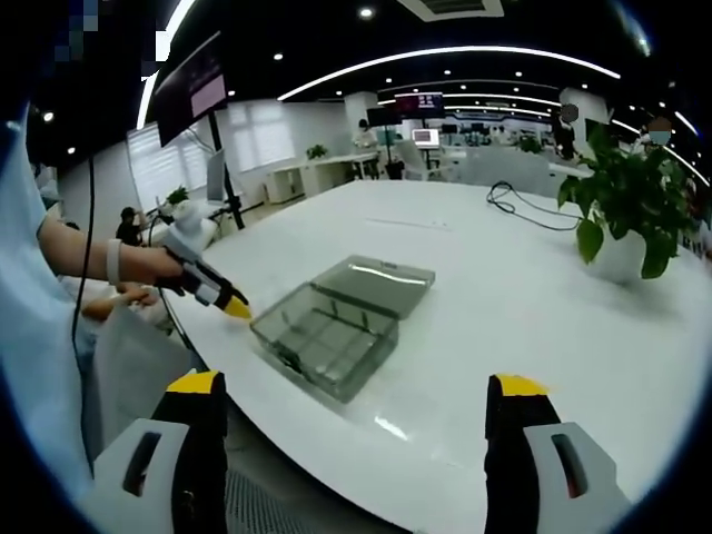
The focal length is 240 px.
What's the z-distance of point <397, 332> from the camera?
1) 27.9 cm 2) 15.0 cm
1)
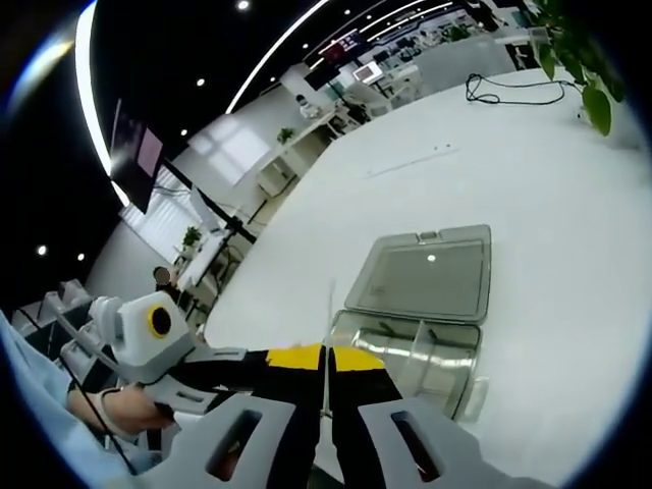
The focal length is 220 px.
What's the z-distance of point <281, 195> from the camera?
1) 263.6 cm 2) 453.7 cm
2)
